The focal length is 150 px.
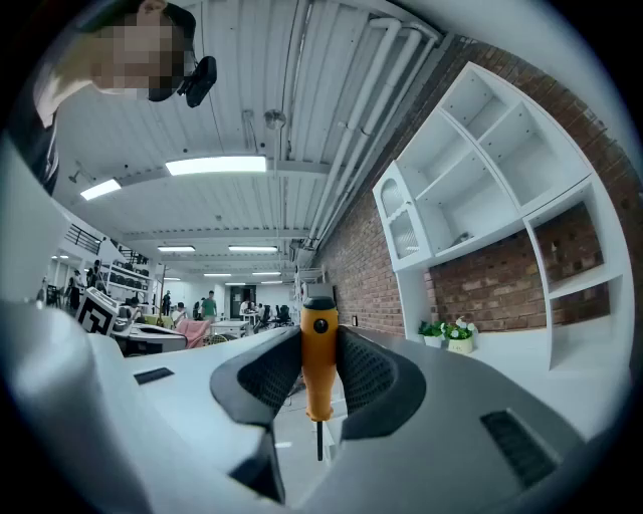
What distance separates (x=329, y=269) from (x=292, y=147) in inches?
95.05

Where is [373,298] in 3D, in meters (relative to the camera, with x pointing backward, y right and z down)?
(-1.637, 0.598, 0.519)

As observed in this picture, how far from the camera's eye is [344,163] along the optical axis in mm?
1842

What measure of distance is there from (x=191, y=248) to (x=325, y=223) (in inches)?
131.27

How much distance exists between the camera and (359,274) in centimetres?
197.5

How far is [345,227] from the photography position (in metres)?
2.416

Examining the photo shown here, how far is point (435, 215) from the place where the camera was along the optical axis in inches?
28.27

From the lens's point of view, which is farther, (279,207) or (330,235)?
(330,235)

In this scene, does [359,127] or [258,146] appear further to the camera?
[258,146]

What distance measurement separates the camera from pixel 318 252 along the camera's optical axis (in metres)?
4.184

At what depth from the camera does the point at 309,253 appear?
166.76 inches

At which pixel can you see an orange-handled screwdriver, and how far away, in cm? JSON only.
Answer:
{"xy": [319, 360], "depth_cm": 9.2}

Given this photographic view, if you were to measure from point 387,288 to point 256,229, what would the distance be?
3.046 m

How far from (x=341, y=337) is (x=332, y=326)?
1.1 cm

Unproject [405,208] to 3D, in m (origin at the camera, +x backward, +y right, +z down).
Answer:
(-0.768, 0.476, -0.255)

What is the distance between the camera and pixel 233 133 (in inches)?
50.59

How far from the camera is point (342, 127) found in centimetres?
142.5

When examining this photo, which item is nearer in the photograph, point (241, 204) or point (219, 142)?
point (219, 142)
